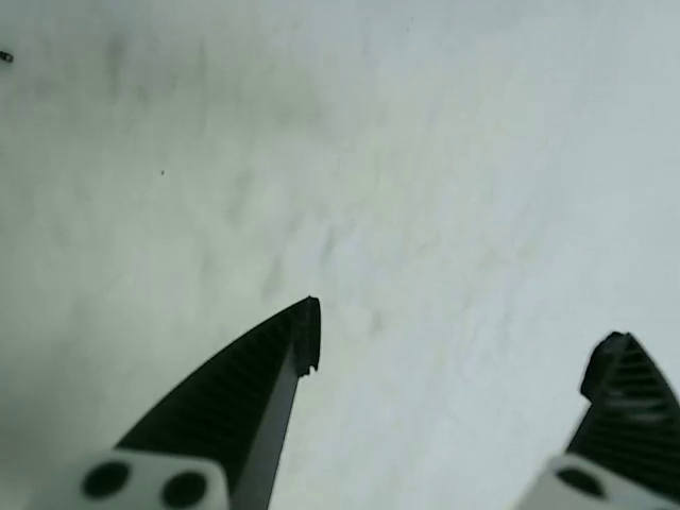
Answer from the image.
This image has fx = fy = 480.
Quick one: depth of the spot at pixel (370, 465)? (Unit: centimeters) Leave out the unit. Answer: 25.6
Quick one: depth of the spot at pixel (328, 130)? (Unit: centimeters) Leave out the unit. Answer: 22.9
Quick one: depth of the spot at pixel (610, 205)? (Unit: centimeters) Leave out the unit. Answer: 24.6
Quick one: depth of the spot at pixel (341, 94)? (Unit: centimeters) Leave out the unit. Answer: 22.7
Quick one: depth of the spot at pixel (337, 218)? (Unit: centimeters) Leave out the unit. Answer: 23.6
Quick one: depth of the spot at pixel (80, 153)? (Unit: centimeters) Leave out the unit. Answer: 22.1
